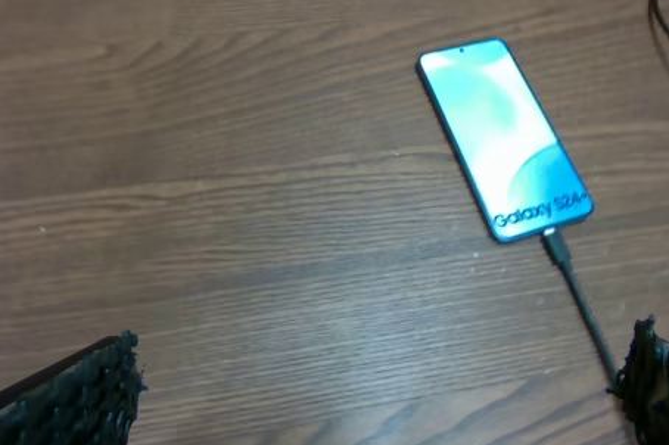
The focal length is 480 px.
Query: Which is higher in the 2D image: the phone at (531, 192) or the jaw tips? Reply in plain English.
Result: The phone at (531, 192) is higher in the 2D image.
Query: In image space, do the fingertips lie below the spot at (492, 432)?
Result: No.
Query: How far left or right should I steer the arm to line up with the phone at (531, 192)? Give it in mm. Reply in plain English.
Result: About 112 millimetres right, I think.
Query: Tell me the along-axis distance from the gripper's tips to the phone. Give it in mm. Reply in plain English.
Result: I'd say 222 millimetres.
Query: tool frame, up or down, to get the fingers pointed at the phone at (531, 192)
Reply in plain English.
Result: It's down.
